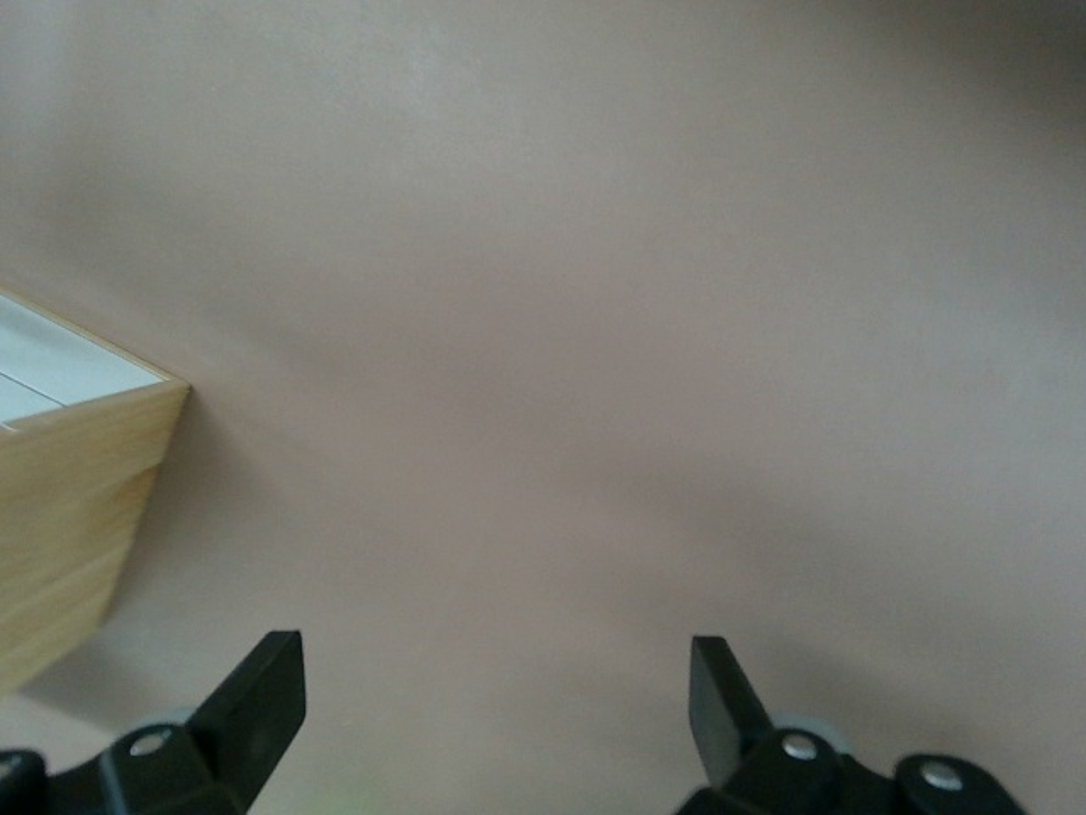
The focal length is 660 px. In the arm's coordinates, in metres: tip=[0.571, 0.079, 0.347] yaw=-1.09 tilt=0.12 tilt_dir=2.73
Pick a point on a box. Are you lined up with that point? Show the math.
Box: pixel (77, 493)
Going straight down, the gripper lands at: (569, 404)
Error right in the image ≈ -0.336 m
Error up in the image ≈ -0.049 m
Image right, in the arm's axes = (cos(yaw), sin(yaw)) = (cos(-1.09), sin(-1.09)) = (0.462, -0.887)
Image up, in the arm's axes = (-sin(yaw), cos(yaw)) = (0.887, 0.462)
Move = error right × image right + error up × image up = -0.336 × (0.462, -0.887) + (-0.049) × (0.887, 0.462) = (-0.199, 0.275) m
Target = tip + move = (0.571, 0.079) + (-0.199, 0.275) = (0.372, 0.354) m
Length of the move = √((-0.199)² + 0.275²) = 0.339 m
Lined up (within 0.02 m)? 0.339 ≥ 0.02, so no
